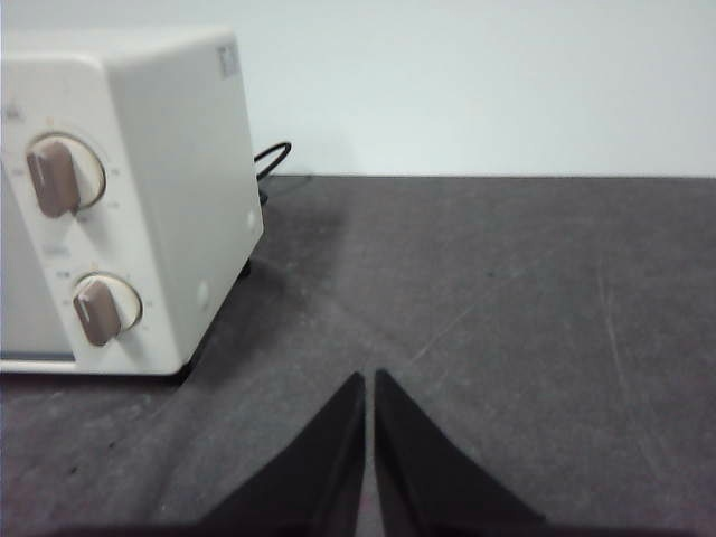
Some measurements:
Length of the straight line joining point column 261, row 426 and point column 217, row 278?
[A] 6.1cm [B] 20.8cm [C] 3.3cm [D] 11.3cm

D

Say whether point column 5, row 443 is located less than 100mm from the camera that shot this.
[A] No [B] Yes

A

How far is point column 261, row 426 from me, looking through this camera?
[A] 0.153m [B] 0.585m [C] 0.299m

C

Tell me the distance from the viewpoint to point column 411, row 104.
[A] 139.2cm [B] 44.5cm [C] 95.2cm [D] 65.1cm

D

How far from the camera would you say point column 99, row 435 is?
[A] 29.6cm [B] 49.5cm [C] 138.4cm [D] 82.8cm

A

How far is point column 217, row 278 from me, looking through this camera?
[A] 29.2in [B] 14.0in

B

